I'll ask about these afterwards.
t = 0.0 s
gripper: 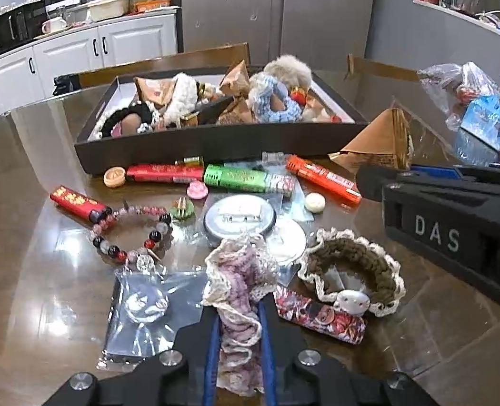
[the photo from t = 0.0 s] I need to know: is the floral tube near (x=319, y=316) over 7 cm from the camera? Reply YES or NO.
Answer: YES
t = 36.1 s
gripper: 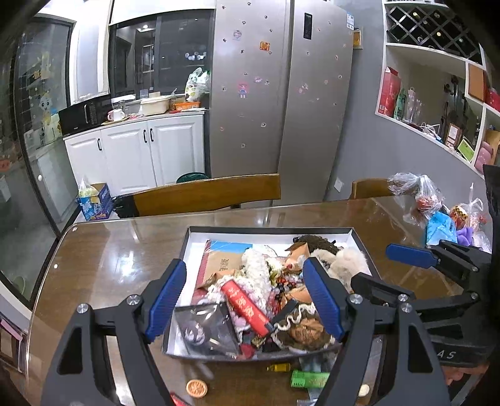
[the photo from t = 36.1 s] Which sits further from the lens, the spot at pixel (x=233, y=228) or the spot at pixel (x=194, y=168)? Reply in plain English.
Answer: The spot at pixel (x=194, y=168) is further.
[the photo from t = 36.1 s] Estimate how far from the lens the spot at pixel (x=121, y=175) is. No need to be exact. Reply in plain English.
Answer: That's 144 cm.
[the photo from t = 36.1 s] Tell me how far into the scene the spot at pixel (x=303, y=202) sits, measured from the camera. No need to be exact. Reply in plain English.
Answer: 150 cm.
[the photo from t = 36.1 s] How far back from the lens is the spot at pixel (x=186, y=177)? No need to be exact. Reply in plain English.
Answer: It's 156 cm away.
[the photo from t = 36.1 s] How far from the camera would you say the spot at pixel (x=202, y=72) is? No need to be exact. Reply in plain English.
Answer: Looks like 125 cm.
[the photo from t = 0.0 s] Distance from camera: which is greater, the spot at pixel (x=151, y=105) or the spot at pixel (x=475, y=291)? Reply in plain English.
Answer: It would be the spot at pixel (x=151, y=105).
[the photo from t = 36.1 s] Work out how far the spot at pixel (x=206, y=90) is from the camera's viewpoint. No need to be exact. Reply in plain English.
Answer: It's about 136 cm away.
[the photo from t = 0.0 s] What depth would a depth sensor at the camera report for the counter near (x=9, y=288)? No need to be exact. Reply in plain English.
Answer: The depth is 18 cm.
